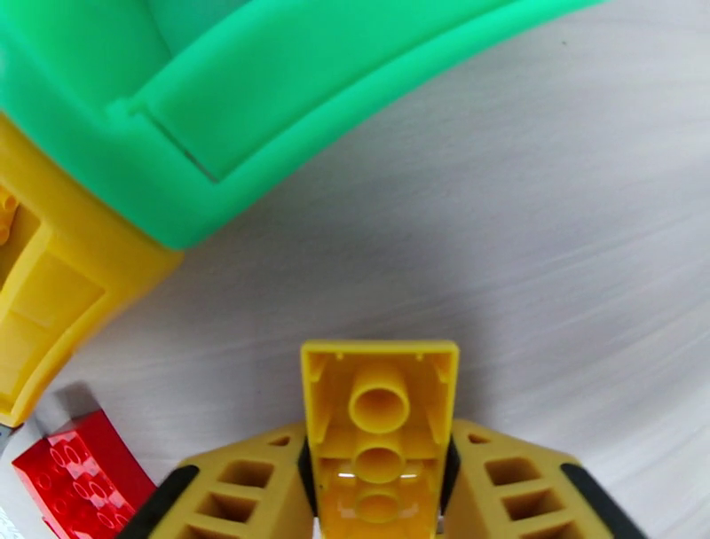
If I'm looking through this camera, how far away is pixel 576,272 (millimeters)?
89 mm
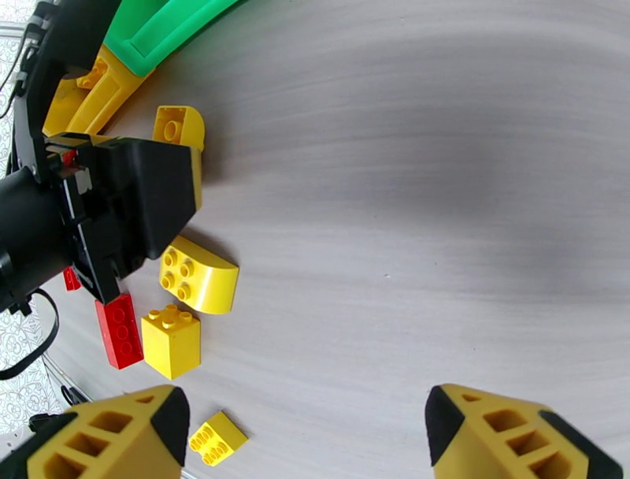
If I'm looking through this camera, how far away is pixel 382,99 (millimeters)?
145 mm
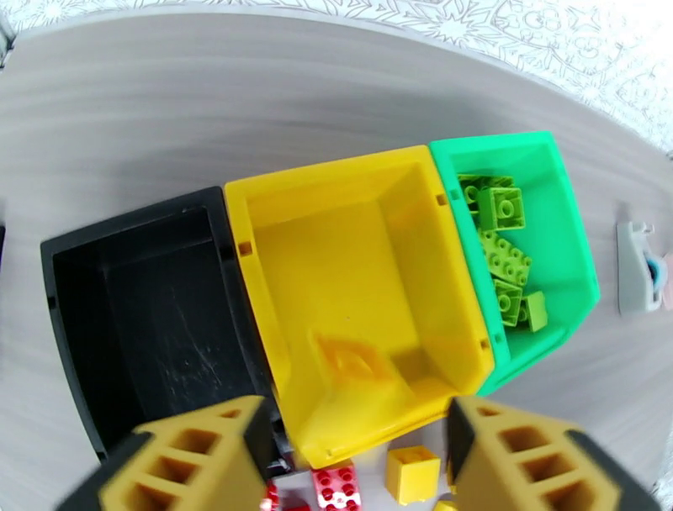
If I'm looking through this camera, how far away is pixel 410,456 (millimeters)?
230 mm
